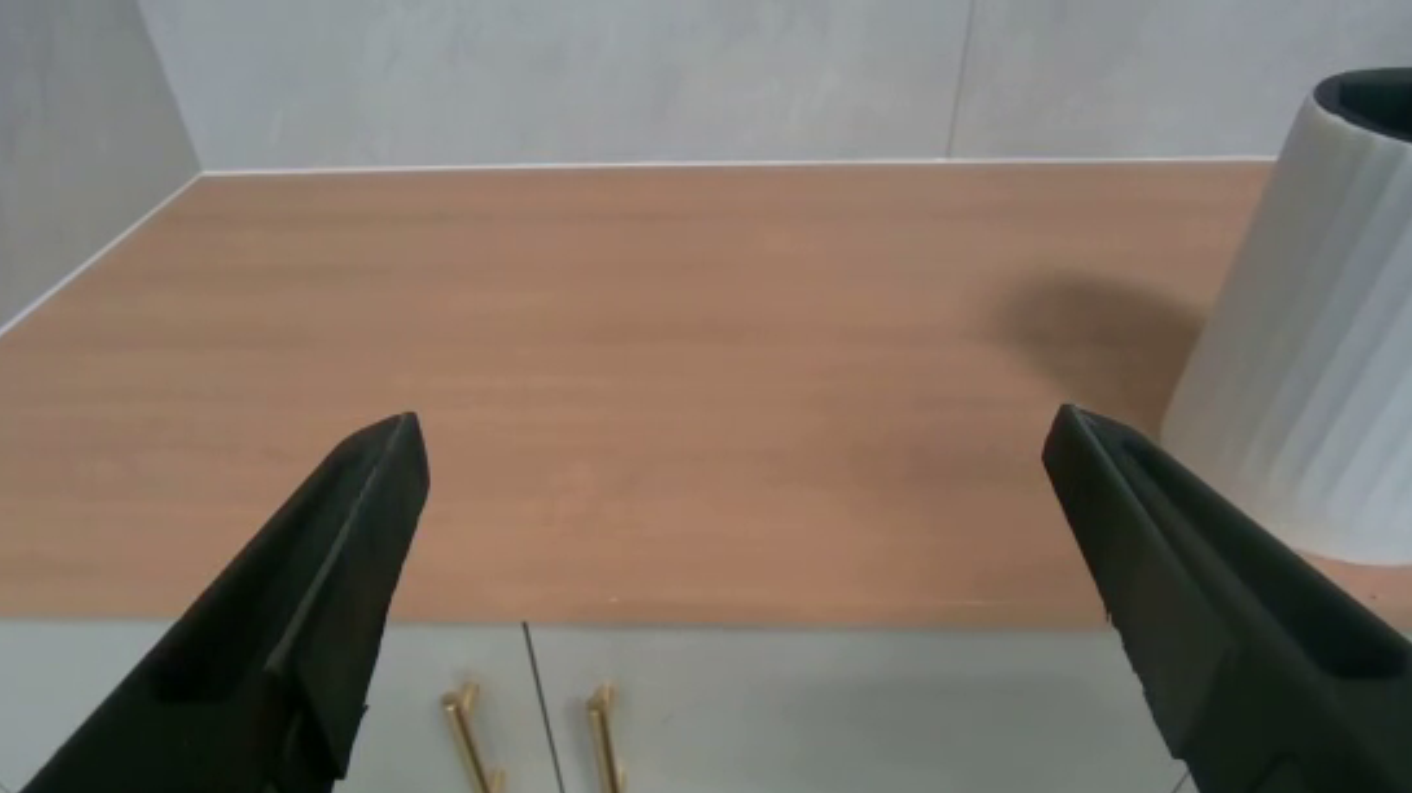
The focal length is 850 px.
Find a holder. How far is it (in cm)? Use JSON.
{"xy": [1369, 312], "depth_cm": 35.6}
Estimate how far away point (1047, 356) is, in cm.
57.9
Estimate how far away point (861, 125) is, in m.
0.866
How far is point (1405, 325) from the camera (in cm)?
34.9
